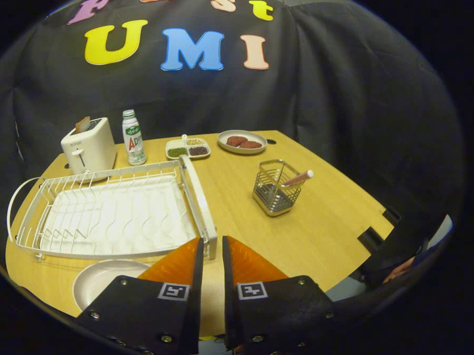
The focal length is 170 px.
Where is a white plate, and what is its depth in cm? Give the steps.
Pixel: (235, 132)
Endpoints: (218, 141), (266, 141)
Apparent span = 266 - 218 = 48 px
Actual span ~ 19.5 cm
Depth = focal length * actual span / apparent span = 170 * 19.5 / 48 = 69.1 cm
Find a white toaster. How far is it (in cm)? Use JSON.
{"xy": [89, 150], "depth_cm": 36.7}
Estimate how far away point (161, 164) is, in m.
0.392
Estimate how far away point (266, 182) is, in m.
0.397
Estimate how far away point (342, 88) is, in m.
0.677
